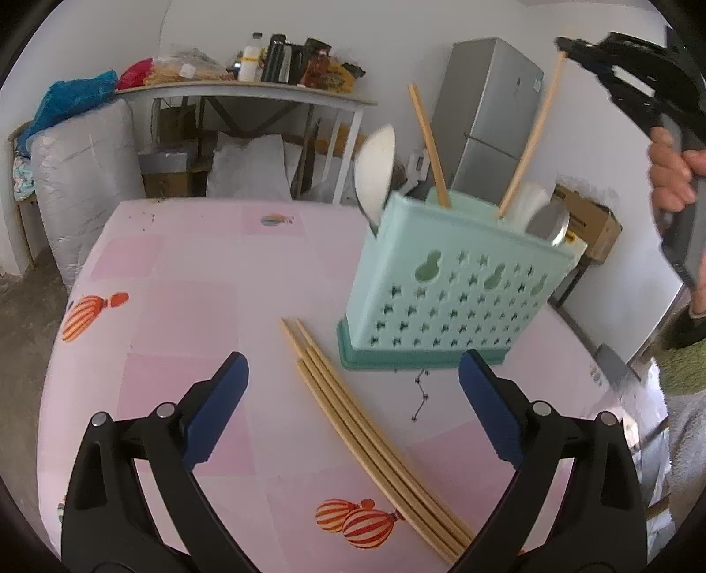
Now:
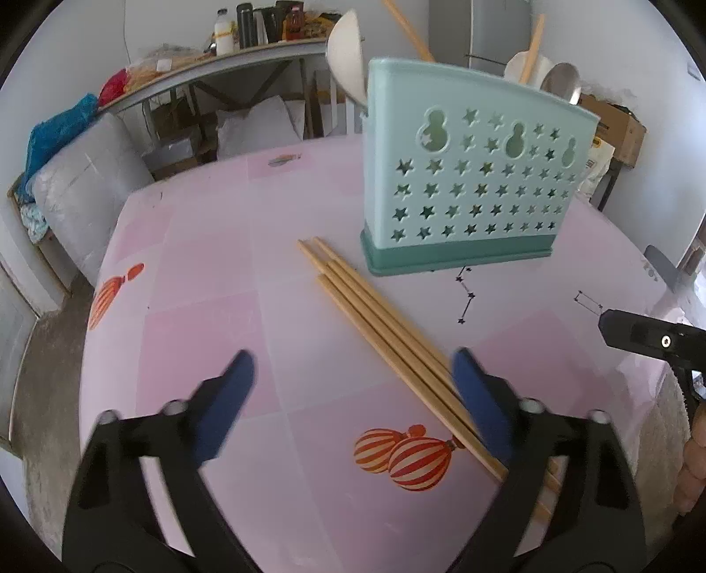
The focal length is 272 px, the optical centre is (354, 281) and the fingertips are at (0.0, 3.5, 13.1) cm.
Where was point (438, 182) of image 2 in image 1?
[419, 305]
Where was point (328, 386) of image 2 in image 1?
[298, 461]
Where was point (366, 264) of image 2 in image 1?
[339, 356]
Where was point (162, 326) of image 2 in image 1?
[142, 372]
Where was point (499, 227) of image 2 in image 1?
[461, 341]
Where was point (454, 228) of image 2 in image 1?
[423, 340]
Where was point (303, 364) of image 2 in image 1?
[278, 439]
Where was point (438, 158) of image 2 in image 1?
[424, 287]
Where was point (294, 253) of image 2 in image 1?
[276, 330]
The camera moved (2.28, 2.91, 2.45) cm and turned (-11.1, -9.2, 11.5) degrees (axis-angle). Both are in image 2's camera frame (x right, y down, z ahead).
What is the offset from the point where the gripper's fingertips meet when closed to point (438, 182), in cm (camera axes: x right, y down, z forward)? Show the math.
In image 1: (419, 305)
Lens distortion: too large to triangulate
Depth ≈ 14.9 cm
Right of the camera ≈ 5.0 cm
Down from the camera ≈ -5.9 cm
From the fingertips = (right, down, depth) − fingertips = (5.0, -5.9, 14.9) − (0.0, 3.5, 13.1) = (5.0, -9.4, 1.8) cm
Would the fingertips close on that exact spot? no
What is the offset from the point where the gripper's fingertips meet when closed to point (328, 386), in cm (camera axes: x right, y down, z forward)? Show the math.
In image 1: (298, 461)
Lens distortion: noticeable, but triangulation still works here
With the camera's turn undone = (298, 461) rotated by (11.1, 9.2, -11.5) degrees = (373, 394)
Parallax in x = 373 − 328 = 45 px
Pixels from centre = 373 − 354 = 19 px
Depth = (focal length × move right − pixels from centre × move ahead) / parallax = (272 × 2.28 − 19 × 2.45) / 45 = (620.16 − 46.55) / 45 = 573.61 / 45 = 12.7 cm
Right of the camera ≈ -1.3 cm
Down from the camera ≈ 5.2 cm
From the fingertips = (right, down, depth) − fingertips = (-1.3, 5.2, 12.7) − (0.0, 3.5, 13.1) = (-1.3, 1.7, -0.4) cm
Would the fingertips close on that exact spot? maybe
